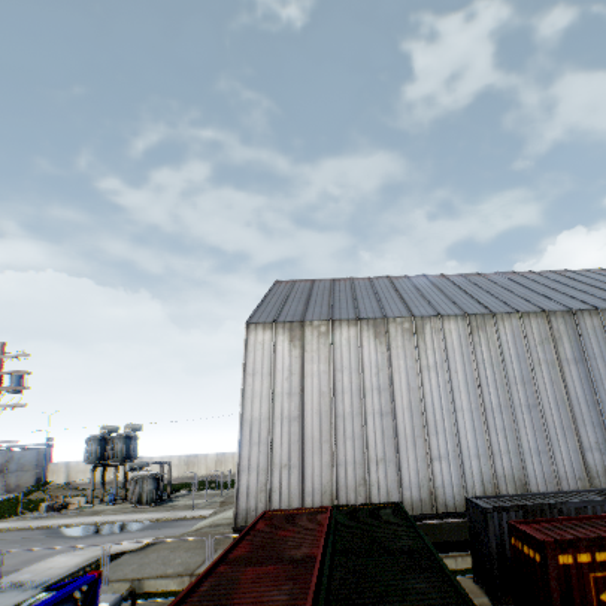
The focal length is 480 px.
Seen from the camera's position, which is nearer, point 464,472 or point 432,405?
point 464,472

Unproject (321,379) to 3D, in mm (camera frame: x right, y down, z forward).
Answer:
(1052, 3858, 23542)

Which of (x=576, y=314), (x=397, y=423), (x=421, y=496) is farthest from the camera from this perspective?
(x=576, y=314)

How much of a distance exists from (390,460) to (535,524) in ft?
30.2

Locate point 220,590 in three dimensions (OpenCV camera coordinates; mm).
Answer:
(-1555, 5662, 9576)

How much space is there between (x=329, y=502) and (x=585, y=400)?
13.3 m

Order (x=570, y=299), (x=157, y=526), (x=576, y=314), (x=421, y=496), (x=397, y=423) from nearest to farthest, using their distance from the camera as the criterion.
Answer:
1. (x=421, y=496)
2. (x=397, y=423)
3. (x=576, y=314)
4. (x=570, y=299)
5. (x=157, y=526)

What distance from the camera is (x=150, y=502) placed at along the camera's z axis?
44.5 m

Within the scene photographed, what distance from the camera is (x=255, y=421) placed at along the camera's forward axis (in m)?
22.9

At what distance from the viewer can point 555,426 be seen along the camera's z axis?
21.2 m

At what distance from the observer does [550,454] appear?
20649 millimetres

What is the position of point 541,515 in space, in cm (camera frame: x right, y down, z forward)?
(806, 724, 1499)

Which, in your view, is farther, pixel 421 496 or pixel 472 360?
pixel 472 360

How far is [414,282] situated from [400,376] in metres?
12.4

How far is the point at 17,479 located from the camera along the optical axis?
69.6 meters

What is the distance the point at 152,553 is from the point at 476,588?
51.4 feet

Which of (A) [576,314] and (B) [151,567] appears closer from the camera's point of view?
(B) [151,567]

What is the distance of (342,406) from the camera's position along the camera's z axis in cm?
2279

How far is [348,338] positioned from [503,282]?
1453 centimetres

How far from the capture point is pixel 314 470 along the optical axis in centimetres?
2155

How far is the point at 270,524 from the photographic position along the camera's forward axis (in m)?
15.9

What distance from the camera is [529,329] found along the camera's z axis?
23.6m

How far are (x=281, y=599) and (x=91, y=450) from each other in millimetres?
46306
